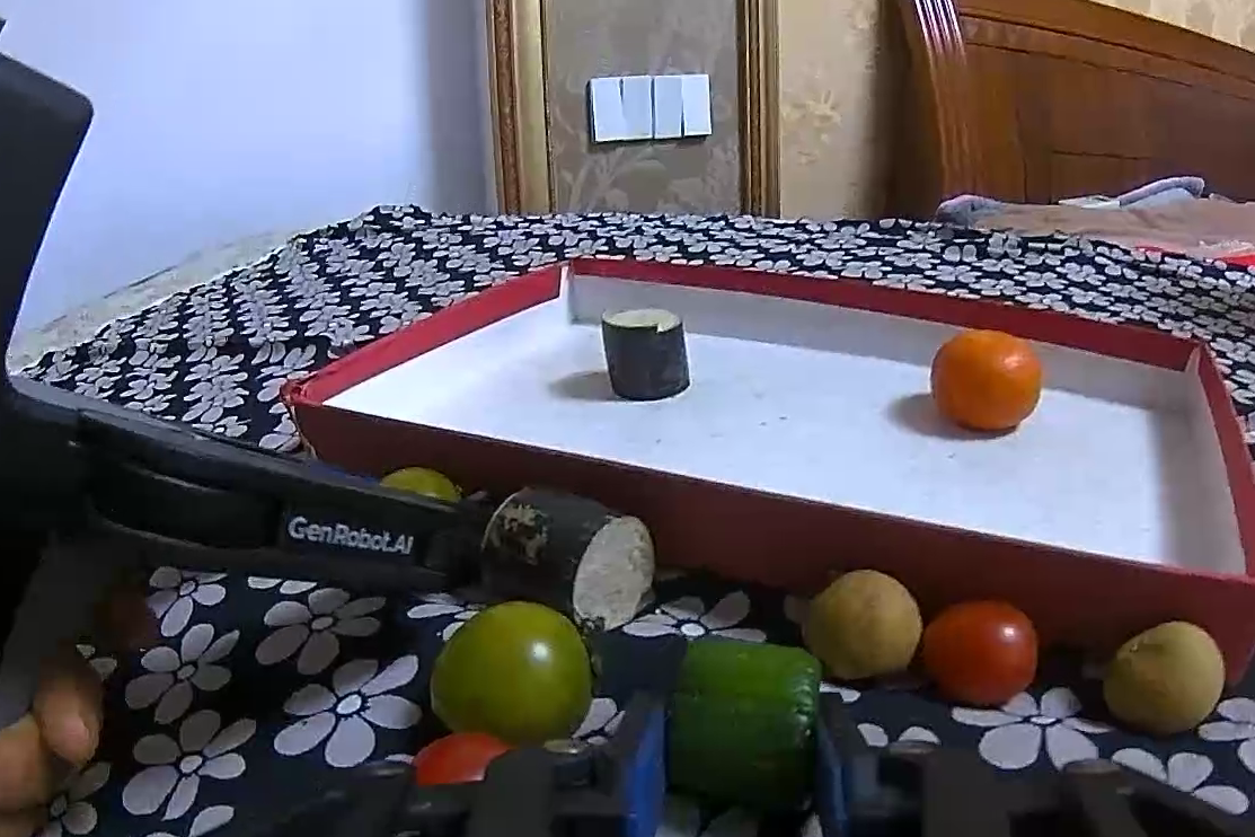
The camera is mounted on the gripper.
<question>Suppose the picture is spun 180°: on which side of the round green fruit located at (513,673) does the small orange located at (983,372) land, left or right?
1. left 2. right</question>
<answer>1.</answer>
<question>To stop the round green fruit located at (513,673) from being pushed sideways into the small orange located at (983,372), which side of the round green fruit located at (513,673) should a stopper go on, left or right, as the camera sees it?
1. right 2. left</question>
<answer>1.</answer>
<question>With y growing downward, would a filter keeping objects whose y is smaller than the y of the small orange located at (983,372) keep the round green fruit located at (513,673)?
1. yes 2. no</question>
<answer>2.</answer>
<question>If an ultrasonic sensor beside the lens pinged both, which echo would return last: the round green fruit located at (513,673) or the small orange located at (983,372)?
1. the round green fruit 2. the small orange</question>
<answer>2.</answer>
